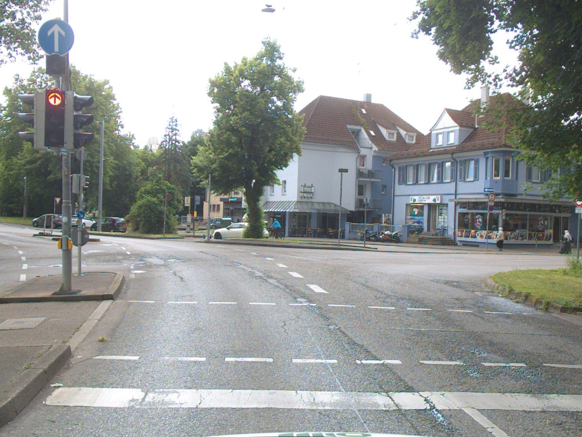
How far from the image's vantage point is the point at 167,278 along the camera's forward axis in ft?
47.4

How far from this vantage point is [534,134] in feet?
47.7

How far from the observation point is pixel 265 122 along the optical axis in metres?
36.6

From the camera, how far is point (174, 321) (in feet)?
27.5

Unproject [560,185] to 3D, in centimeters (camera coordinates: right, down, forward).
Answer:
(675, -79, 1468)

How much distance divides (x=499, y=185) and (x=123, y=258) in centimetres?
3171

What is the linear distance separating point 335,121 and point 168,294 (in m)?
51.6

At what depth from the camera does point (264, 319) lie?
873 centimetres

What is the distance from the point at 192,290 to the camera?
11827 millimetres

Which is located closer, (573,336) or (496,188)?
(573,336)

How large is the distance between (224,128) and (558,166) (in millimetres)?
21659

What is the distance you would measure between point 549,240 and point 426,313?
3992 centimetres

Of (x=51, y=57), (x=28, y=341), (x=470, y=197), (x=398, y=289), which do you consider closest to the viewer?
(x=28, y=341)

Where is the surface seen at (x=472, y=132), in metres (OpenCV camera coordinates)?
(15.04, -6.82, 48.50)

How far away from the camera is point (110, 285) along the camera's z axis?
11.6m

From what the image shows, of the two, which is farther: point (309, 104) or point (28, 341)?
point (309, 104)

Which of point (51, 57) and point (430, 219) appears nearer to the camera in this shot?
point (51, 57)

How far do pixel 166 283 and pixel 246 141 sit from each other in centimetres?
2513

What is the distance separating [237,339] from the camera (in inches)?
299

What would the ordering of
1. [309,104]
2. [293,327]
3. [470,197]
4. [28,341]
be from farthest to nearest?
[309,104] → [470,197] → [293,327] → [28,341]

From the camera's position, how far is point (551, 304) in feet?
36.0

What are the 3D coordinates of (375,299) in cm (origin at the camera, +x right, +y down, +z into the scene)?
(165, 150, 1147)

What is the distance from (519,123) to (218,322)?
413 inches
